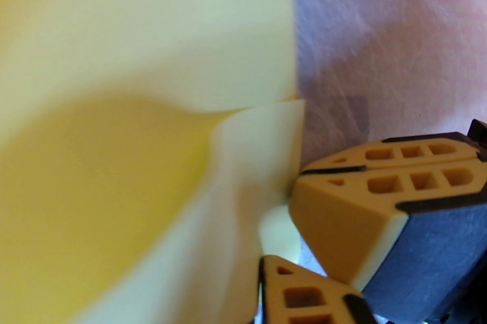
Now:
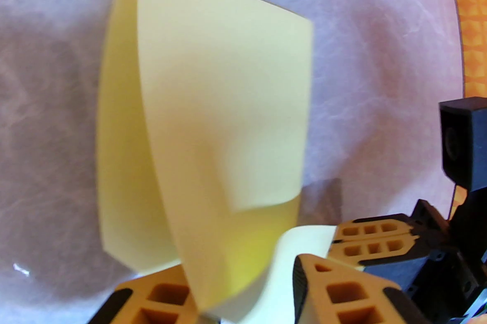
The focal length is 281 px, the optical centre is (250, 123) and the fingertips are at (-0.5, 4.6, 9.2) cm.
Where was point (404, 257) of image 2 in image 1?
[479, 198]
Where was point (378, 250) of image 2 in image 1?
[430, 185]
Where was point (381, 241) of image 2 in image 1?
[433, 169]
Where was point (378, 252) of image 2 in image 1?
[431, 187]
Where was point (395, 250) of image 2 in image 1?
[461, 185]
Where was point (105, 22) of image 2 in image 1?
out of view
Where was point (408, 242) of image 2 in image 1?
[479, 171]
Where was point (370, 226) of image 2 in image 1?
[410, 147]
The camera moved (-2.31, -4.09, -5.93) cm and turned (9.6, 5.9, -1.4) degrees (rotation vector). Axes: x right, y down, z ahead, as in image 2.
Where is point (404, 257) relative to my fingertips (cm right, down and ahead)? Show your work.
Same point in image 1: (479, 198)
Lens distortion: too large to triangulate
Depth by eye ≈ 10.8 cm
Right of the camera ≈ 7.6 cm
Down from the camera ≈ 6.6 cm
Offset = (right, down, depth) - fingertips = (7.6, 6.6, 10.8) - (-0.5, 4.6, 9.2) = (8.1, 2.0, 1.6) cm
If I closed now, would that point be between the fingertips? no
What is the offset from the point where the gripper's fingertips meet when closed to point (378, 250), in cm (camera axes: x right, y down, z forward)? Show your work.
Same point in image 1: (430, 185)
Lens distortion: too large to triangulate
Depth by eye ≈ 12.5 cm
Right of the camera ≈ 6.8 cm
Down from the camera ≈ 6.8 cm
Offset = (right, down, depth) - fingertips = (6.8, 6.8, 12.5) - (-0.5, 4.6, 9.2) = (7.3, 2.2, 3.3) cm
If I closed now, would that point be between the fingertips? no
